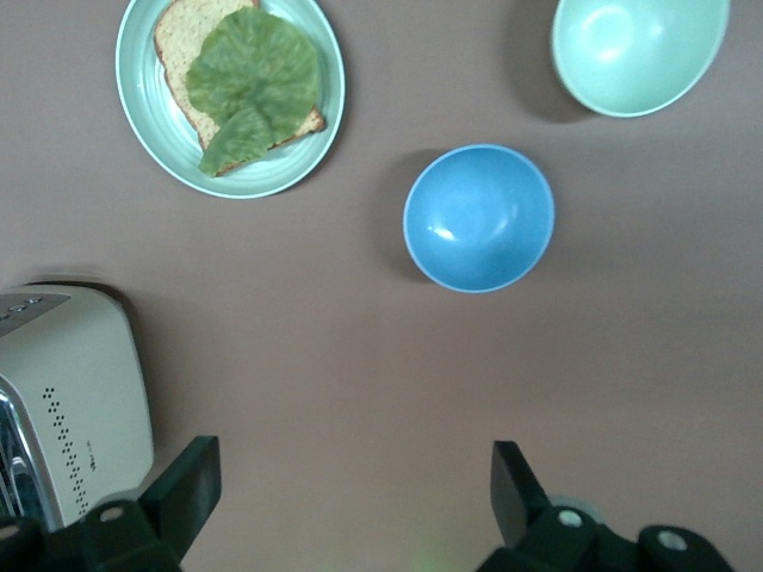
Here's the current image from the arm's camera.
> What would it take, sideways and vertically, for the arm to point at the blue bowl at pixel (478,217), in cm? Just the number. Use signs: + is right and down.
(10.3, -10.9)
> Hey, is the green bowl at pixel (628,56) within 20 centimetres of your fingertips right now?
No
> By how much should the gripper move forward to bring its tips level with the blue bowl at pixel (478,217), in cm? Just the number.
30.6
